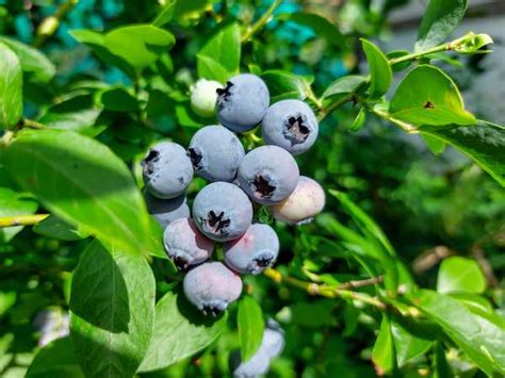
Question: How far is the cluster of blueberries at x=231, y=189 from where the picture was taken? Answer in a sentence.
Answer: The camera's distance to the cluster of blueberries at x=231, y=189 comes out to 22.7 cm.

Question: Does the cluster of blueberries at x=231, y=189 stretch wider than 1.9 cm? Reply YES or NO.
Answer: YES

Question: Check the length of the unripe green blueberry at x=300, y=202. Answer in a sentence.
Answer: At its longest, the unripe green blueberry at x=300, y=202 measures roughly 1.5 cm.

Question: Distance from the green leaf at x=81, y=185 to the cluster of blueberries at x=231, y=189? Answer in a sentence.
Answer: The distance from the cluster of blueberries at x=231, y=189 to the green leaf at x=81, y=185 is 6.1 cm.

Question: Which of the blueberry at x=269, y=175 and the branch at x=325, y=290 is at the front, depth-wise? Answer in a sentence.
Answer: Between the blueberry at x=269, y=175 and the branch at x=325, y=290, the lens is nearest to the blueberry.

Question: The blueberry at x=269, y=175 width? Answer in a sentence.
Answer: For the blueberry at x=269, y=175, the width is 1.5 cm.

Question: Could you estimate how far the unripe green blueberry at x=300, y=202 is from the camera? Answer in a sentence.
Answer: The image puts the unripe green blueberry at x=300, y=202 at a depth of 23.6 cm.

